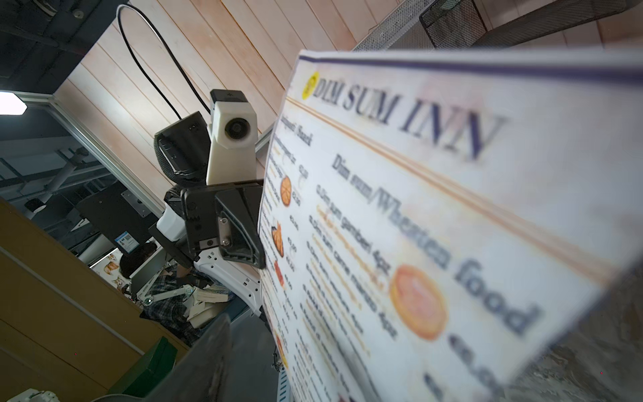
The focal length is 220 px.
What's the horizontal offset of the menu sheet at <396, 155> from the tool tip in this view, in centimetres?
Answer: 2.0cm right.
